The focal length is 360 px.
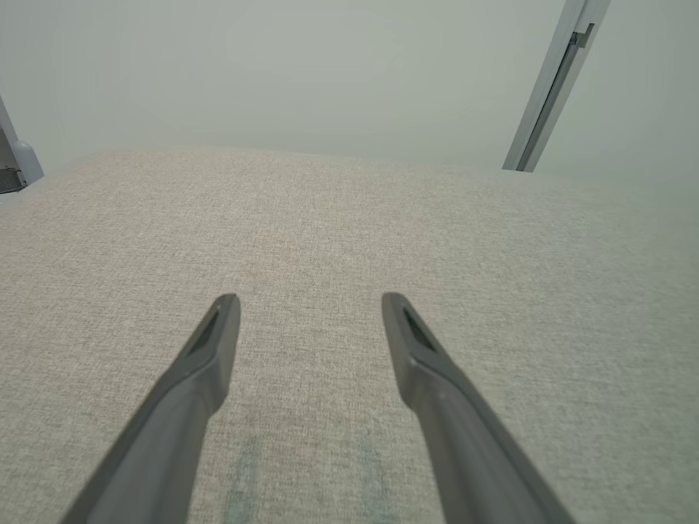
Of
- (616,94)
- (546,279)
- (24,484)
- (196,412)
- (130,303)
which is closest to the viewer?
(196,412)

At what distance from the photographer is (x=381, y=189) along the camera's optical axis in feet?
1.066

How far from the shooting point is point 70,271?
206 mm

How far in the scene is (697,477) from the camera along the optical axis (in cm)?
15.0

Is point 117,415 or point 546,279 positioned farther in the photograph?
point 546,279

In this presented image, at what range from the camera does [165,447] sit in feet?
0.199

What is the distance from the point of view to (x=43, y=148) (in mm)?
666

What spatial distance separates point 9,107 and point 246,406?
2.743 feet

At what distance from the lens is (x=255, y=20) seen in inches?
21.75

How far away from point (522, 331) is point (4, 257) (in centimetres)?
32.9

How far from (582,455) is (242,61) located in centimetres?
65.8

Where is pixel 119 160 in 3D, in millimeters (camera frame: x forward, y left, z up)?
(357, 240, 107)

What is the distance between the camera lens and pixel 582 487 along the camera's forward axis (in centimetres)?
14.2

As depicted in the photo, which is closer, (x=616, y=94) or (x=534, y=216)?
(x=534, y=216)

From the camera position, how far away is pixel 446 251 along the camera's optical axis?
25.3 cm

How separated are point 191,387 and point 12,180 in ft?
3.946

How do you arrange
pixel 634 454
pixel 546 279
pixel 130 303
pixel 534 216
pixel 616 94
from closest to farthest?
pixel 634 454, pixel 130 303, pixel 546 279, pixel 534 216, pixel 616 94

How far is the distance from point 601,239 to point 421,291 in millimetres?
170

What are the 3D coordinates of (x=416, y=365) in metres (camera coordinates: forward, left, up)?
(0.077, -0.014, -0.022)

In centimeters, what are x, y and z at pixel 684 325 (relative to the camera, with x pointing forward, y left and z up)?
(21.7, -19.8, -3.8)

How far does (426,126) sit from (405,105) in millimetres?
55

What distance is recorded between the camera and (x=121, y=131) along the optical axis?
647mm

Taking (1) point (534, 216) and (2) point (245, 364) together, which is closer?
(2) point (245, 364)
